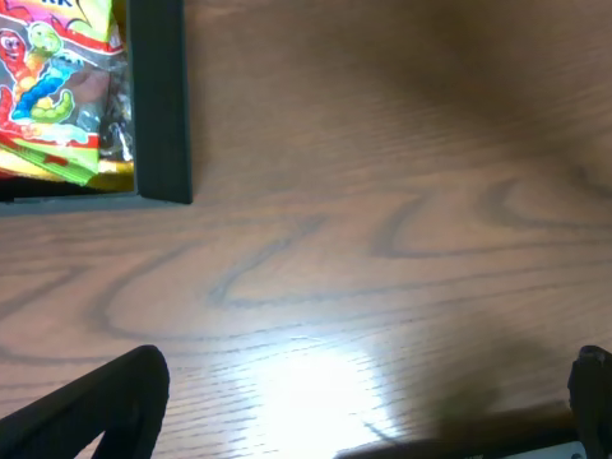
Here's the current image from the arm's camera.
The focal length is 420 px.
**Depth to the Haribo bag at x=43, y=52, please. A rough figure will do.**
0.25 m

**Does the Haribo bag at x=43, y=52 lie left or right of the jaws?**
Left

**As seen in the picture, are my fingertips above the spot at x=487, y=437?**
Yes

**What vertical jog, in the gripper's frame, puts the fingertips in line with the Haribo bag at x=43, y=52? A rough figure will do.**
Up 0.06 m

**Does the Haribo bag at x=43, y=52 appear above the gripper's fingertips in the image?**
Yes

